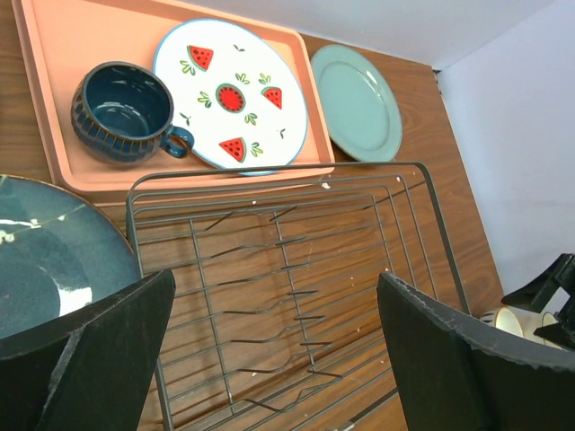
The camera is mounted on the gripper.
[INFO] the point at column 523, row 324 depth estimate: 67 centimeters
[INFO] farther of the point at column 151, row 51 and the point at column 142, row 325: the point at column 151, row 51
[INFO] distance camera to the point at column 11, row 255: 29 centimeters
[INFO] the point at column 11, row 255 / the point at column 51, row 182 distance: 7 centimeters
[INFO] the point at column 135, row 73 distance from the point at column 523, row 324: 77 centimeters
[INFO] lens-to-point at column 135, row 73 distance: 32 centimeters
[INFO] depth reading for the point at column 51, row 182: 32 centimeters
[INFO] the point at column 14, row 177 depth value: 28 centimeters
